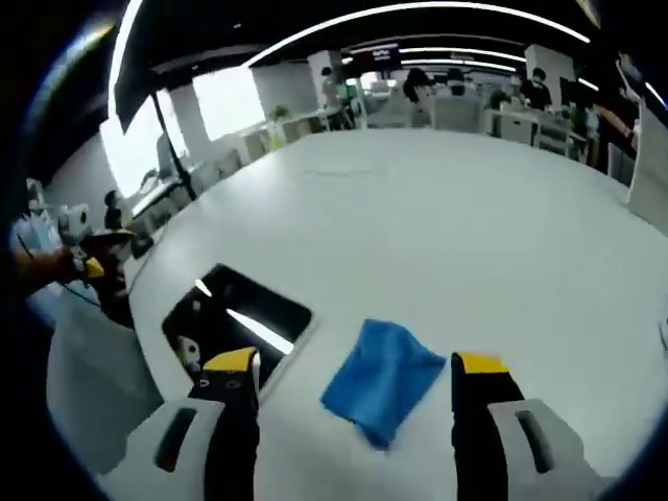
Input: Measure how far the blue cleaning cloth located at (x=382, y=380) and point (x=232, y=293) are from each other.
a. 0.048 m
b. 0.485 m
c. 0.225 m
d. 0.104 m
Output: c. 0.225 m
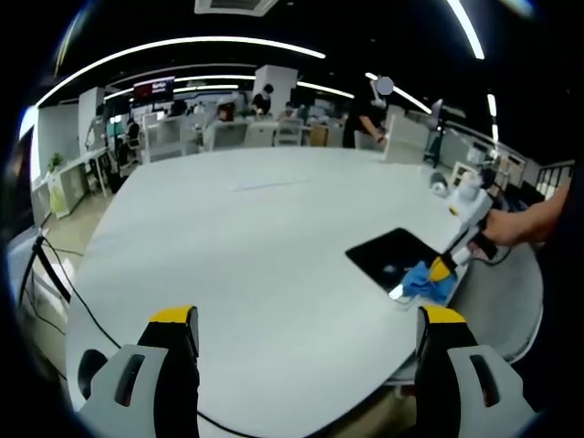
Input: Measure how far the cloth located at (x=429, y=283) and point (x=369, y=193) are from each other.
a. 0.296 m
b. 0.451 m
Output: b. 0.451 m
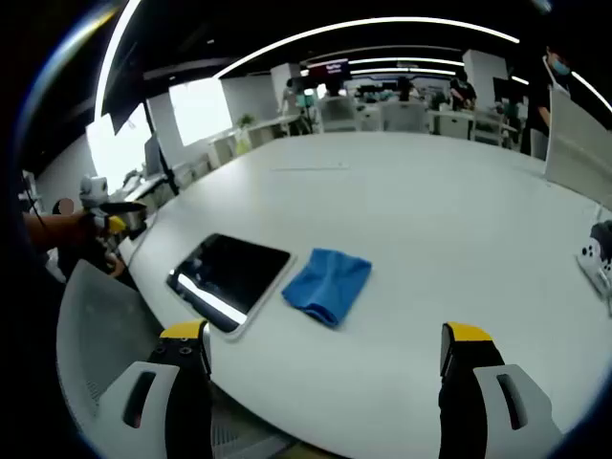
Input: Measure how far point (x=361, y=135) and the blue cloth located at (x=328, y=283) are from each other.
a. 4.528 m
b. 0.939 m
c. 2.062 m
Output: b. 0.939 m
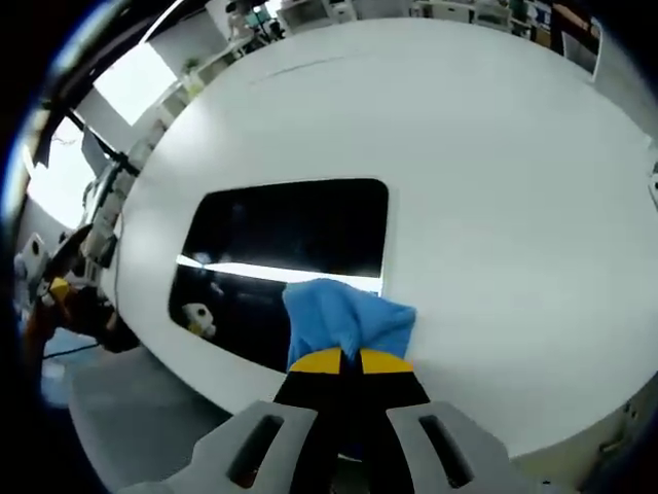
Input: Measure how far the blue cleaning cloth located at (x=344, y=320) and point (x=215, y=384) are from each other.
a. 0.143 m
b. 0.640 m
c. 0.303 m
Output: a. 0.143 m
